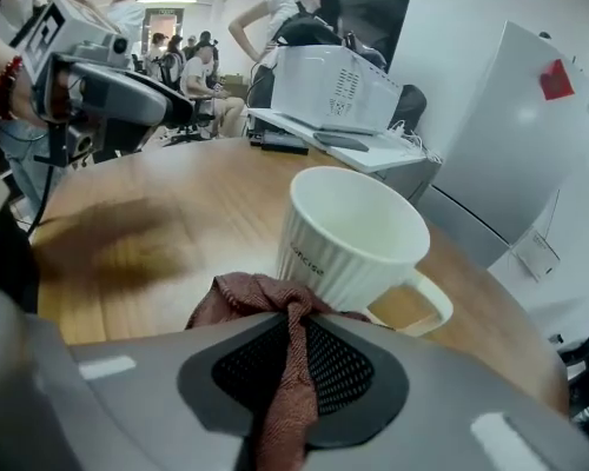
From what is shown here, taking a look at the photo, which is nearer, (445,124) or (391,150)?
(391,150)

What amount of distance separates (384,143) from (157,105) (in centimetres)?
79.5

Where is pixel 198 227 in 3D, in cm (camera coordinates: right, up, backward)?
(-11.0, 0.8, -19.0)

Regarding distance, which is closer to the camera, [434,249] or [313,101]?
[434,249]

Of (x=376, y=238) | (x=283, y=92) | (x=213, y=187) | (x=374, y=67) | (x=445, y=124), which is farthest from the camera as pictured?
(x=445, y=124)

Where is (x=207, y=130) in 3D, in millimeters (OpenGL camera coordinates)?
(-1116, 1336, -1923)

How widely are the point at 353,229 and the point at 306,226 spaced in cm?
7.5

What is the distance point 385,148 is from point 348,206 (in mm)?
606

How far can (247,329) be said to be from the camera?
8.2cm

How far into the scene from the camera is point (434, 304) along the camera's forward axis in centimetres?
8.0

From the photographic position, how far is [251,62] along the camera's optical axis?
2254mm

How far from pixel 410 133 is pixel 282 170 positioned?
100.7cm

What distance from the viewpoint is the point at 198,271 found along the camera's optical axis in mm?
155

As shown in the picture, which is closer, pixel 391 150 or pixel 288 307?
pixel 288 307

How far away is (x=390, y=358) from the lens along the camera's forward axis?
0.053m

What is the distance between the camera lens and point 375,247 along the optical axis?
13.8 centimetres

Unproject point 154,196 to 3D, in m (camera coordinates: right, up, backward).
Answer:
(-0.197, 0.053, -0.209)

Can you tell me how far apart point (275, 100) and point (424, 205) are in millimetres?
836

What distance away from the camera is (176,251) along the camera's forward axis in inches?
6.41

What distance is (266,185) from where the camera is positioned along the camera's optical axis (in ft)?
0.912

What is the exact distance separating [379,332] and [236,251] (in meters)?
0.150

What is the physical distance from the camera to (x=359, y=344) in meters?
0.066

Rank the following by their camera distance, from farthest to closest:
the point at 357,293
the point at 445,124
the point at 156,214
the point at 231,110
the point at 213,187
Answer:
1. the point at 231,110
2. the point at 445,124
3. the point at 213,187
4. the point at 156,214
5. the point at 357,293
